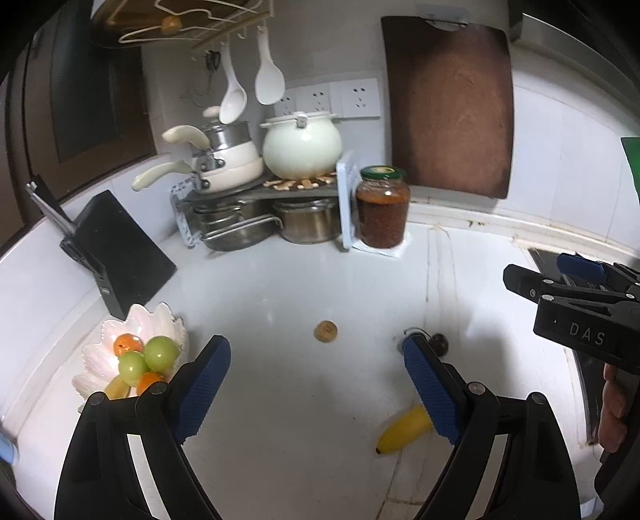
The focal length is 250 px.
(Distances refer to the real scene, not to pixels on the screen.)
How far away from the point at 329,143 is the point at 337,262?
0.22 metres

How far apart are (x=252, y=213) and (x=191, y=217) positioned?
6.88 inches

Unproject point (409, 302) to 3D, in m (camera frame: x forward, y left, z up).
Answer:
(0.338, -0.133, -0.044)

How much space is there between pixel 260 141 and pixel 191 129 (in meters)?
0.26

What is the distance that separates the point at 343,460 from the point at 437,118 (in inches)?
21.79

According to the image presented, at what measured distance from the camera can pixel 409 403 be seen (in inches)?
8.45

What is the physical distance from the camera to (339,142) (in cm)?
42.4

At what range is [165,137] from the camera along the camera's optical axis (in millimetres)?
267

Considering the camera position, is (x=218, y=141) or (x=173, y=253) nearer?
(x=218, y=141)

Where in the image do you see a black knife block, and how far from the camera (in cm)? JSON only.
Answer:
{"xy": [120, 248], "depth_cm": 32.9}

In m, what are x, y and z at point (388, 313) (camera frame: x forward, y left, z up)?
(0.327, -0.098, -0.057)

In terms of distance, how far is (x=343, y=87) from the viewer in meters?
0.42

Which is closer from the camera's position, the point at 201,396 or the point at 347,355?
the point at 201,396

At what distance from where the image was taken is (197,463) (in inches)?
6.75

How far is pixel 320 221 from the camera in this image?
1.551ft

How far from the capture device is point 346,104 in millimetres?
440

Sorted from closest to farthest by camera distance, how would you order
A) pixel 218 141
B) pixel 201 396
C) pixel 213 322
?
pixel 201 396, pixel 213 322, pixel 218 141

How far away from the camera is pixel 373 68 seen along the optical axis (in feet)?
1.21
